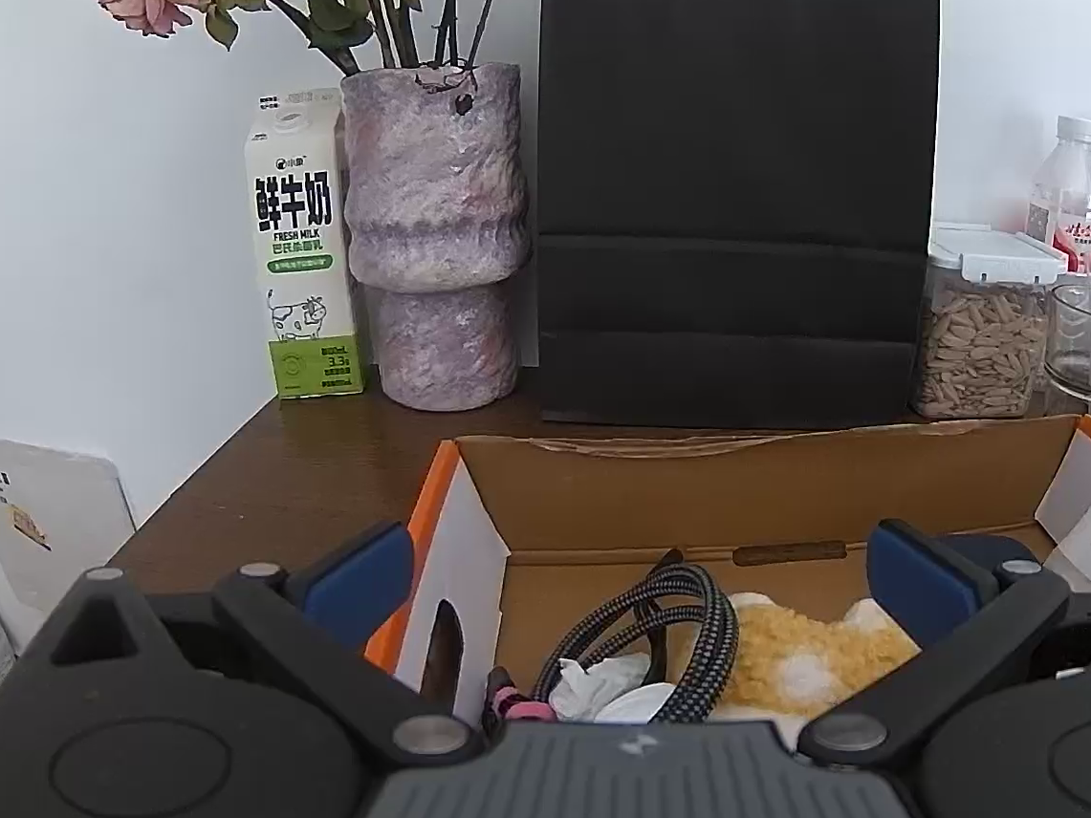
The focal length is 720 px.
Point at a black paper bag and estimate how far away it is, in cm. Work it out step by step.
Location: (734, 182)
Opposite edges: (539, 175), (932, 186)
Span in the image = sqrt((932 - 539)^2 + (186 - 175)^2) = 393 px
True span ≈ 25.0 cm
Depth = focal length * true span / span in the image = 720 * 25.0 / 393 = 45.8 cm
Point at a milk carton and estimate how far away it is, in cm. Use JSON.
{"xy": [289, 152], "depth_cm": 45.3}
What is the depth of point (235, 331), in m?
0.61
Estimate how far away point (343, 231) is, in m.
0.48
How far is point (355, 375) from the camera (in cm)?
51.9
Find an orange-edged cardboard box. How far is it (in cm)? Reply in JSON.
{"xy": [528, 531], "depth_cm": 33.3}
